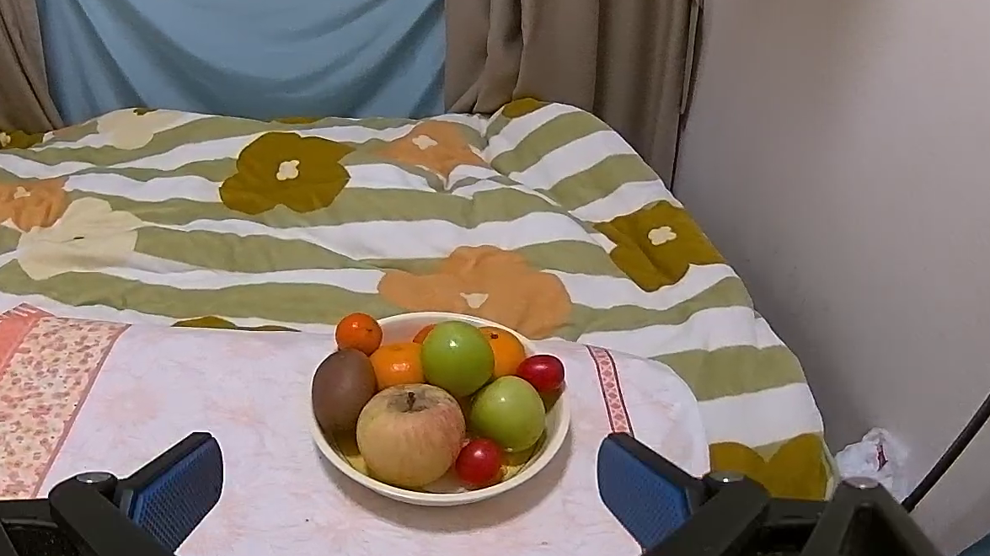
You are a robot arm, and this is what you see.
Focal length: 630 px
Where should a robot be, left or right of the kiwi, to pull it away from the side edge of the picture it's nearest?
Right

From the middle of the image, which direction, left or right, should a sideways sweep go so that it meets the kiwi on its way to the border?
Left

